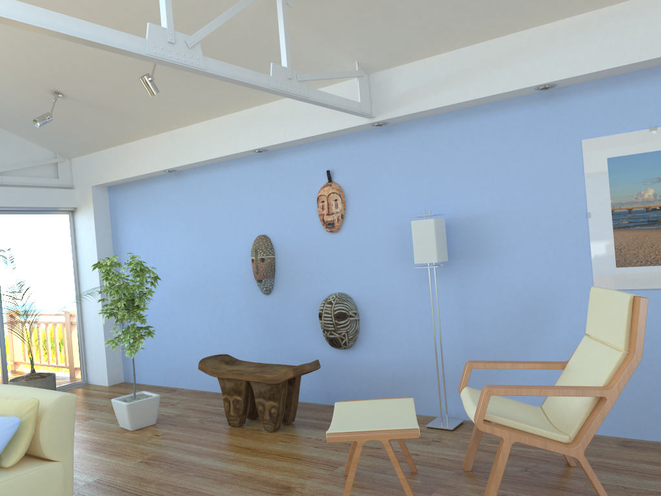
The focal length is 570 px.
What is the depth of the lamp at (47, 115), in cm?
503.1
